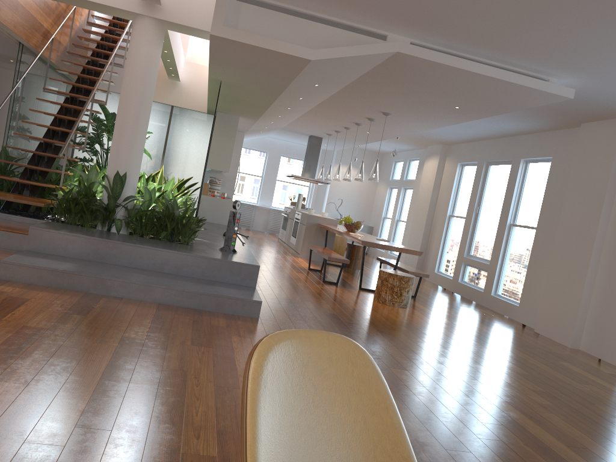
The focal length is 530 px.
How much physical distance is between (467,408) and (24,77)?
600cm

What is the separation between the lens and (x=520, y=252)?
25.6ft

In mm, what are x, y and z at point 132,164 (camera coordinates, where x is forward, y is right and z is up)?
(5485, -1809, 683)

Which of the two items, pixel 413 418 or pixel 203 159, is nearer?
pixel 413 418

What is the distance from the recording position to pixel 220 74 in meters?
5.95

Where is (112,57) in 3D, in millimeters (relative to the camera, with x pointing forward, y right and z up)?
(7035, -2582, 2289)

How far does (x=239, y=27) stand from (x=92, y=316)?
8.69 ft

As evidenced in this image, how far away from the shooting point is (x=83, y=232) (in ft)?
16.5

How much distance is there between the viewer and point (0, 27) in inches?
229

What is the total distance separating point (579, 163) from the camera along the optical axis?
261 inches

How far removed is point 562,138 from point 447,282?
340 cm

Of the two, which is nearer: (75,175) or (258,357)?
(258,357)

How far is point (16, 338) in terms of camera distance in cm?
299

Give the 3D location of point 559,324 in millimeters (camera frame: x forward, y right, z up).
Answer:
(6454, 3039, -1132)

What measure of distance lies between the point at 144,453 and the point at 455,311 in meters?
5.80

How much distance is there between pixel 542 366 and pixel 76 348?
4.03 metres

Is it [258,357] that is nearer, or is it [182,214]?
[258,357]

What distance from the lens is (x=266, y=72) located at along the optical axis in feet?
17.7

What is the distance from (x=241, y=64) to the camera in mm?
5249

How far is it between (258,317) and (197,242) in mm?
1780

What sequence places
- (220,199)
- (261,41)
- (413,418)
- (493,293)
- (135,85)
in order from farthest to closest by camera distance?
(220,199) > (493,293) > (135,85) > (261,41) > (413,418)

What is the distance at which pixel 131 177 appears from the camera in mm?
5508

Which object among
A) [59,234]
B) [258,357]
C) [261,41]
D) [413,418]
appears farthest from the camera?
[59,234]
